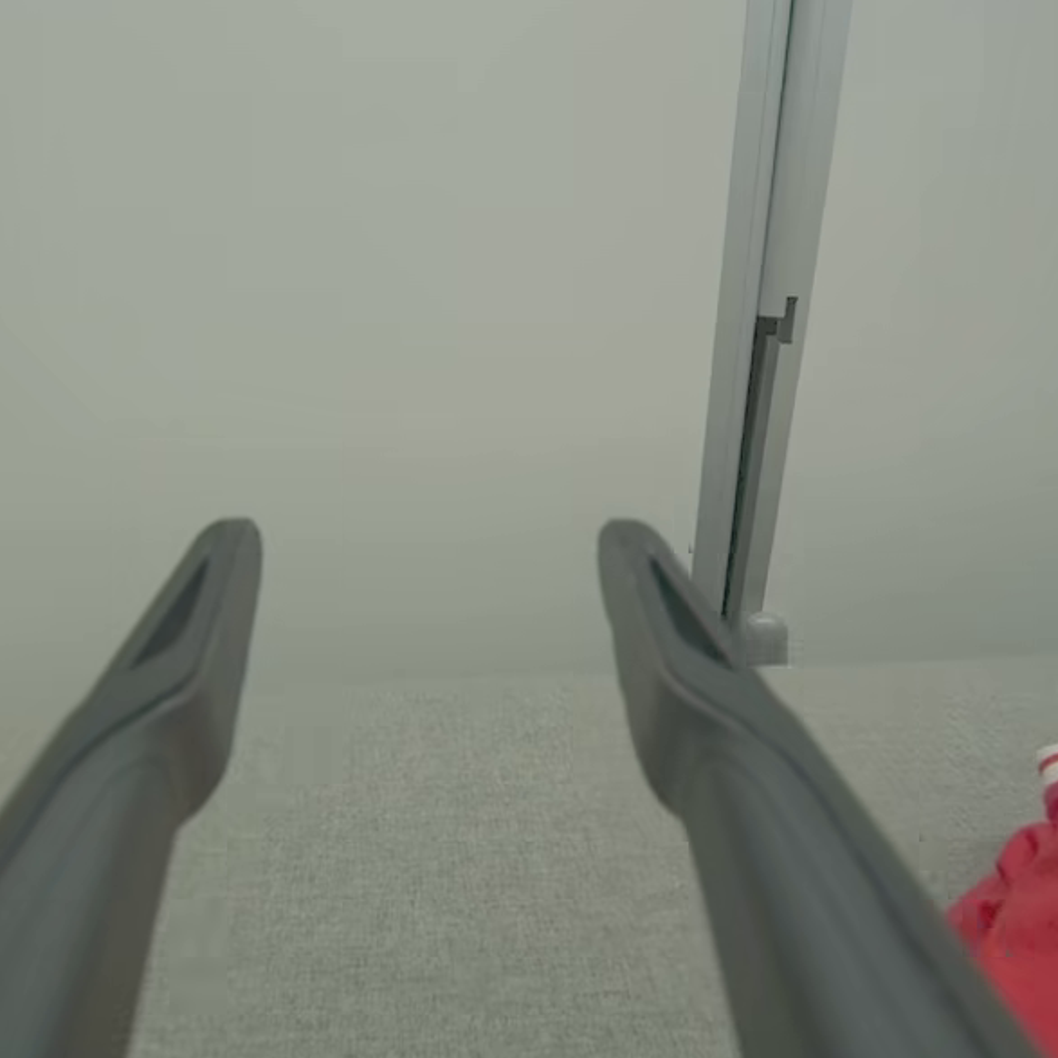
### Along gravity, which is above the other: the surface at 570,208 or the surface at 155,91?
The surface at 155,91

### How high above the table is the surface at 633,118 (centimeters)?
About 26.9 cm

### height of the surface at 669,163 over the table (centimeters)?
About 23.9 cm

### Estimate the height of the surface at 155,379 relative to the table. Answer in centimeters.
About 10.8 cm

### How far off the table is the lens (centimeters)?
About 21.9 cm

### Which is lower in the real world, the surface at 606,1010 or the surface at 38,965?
The surface at 606,1010

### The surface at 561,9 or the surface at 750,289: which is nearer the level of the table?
The surface at 750,289

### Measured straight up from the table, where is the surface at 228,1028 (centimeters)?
About 0.0 cm

